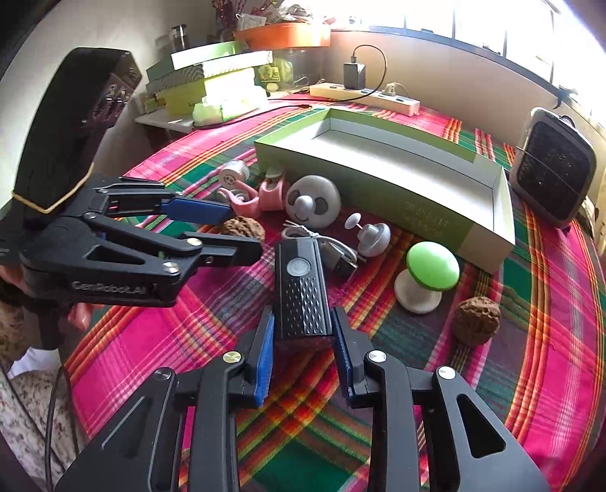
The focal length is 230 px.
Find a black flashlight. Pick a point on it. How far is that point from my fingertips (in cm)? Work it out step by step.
Where the fingertips would meet: pixel (303, 318), depth ≈ 12.9 cm
Black flashlight: pixel (301, 291), depth ≈ 11.6 cm
Forward = object depth - fingertip depth = 11.6 - 12.9 = -1.3 cm
Right of the fingertips ≈ -0.1 cm
Down from the fingertips ≈ -1.7 cm
Distance = √(forward² + right² + down²) = √((-1.3)² + (-0.1)² + (-1.7)²) = 2.1 cm
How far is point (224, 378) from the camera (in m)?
0.065
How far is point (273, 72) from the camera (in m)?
0.519
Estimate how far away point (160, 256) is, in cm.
9.6
